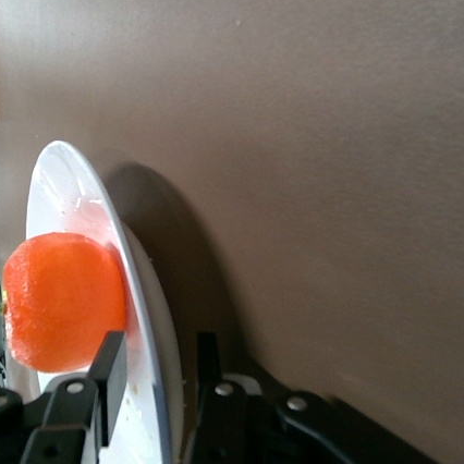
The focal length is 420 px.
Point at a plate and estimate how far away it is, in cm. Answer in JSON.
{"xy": [69, 197], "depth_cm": 25.3}
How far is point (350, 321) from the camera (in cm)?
10.6
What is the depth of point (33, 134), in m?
0.429
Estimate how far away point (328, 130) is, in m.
0.107
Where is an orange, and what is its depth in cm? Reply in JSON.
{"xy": [61, 278], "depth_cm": 19.5}
